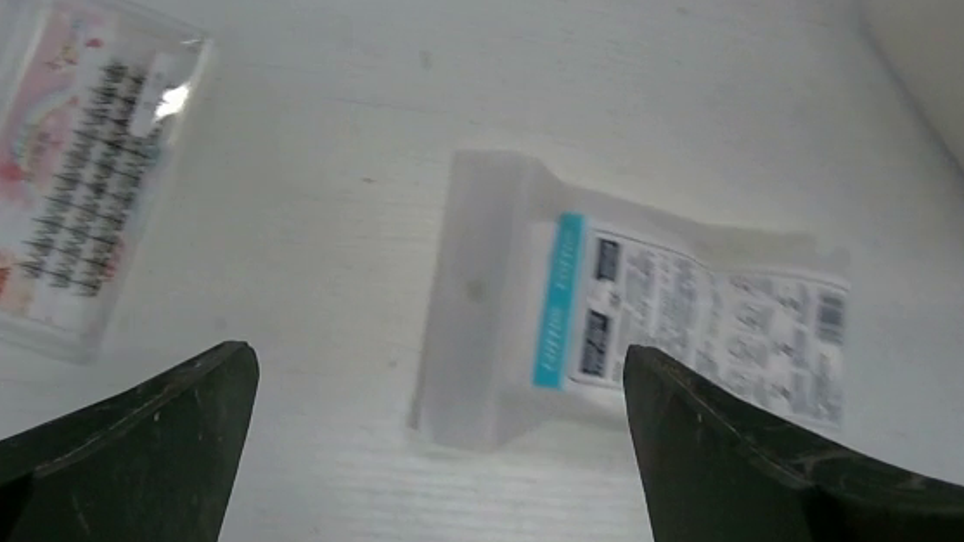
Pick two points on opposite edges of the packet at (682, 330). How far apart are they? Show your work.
True size: about 15.1 cm
Edges: (433, 291), (842, 356)
Size in pixels = sqrt((842 - 433)^2 + (356 - 291)^2) = 414 px
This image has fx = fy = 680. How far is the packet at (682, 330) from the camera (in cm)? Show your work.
Distance = focal length * true size / size in pixels = 680 * 15.1 / 414 = 24.8 cm
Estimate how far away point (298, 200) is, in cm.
24.7
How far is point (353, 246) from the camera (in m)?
0.251
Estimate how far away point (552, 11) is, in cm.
26.8
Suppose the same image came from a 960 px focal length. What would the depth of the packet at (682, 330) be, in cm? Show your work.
Distance = focal length * true size / size in pixels = 960 * 15.1 / 414 = 35.0 cm
